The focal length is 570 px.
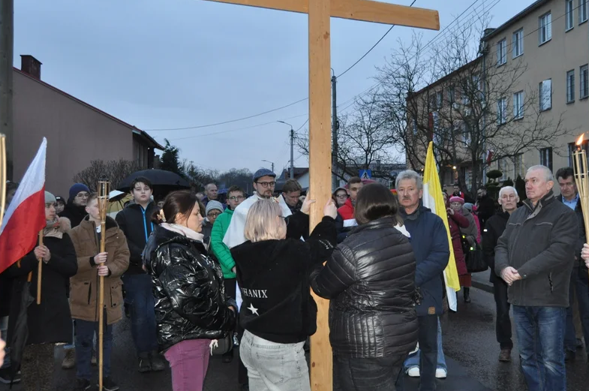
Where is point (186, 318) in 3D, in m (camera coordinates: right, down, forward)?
(-0.69, 0.79, 3.72)

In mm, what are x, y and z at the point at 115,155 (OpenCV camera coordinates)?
(-10446, -2358, 34190)

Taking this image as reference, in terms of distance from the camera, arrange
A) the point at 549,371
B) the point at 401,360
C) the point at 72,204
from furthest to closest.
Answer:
the point at 72,204 → the point at 549,371 → the point at 401,360

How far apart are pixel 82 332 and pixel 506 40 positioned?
1058 inches

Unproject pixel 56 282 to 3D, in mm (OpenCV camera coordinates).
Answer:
(-2181, 798, 5436)

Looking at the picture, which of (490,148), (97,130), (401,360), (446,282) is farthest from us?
(97,130)

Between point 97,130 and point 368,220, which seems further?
point 97,130

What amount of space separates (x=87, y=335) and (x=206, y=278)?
2.93 meters

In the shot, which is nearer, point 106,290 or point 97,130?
point 106,290

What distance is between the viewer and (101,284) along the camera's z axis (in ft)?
19.4

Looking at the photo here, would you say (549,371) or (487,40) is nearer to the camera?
(549,371)

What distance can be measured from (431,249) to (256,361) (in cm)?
211

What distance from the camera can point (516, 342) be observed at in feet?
23.3

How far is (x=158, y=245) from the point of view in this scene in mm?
3831

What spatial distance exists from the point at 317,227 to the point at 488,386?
3236mm

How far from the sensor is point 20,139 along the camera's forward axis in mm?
31900

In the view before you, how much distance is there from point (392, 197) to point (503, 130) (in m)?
21.3

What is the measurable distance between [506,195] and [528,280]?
7.73 ft

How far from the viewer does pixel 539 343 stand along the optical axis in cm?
481

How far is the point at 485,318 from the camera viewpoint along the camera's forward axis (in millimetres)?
8718

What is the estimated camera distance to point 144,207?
714cm

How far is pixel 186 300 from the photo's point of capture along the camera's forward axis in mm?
3708

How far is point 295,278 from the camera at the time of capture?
356 centimetres
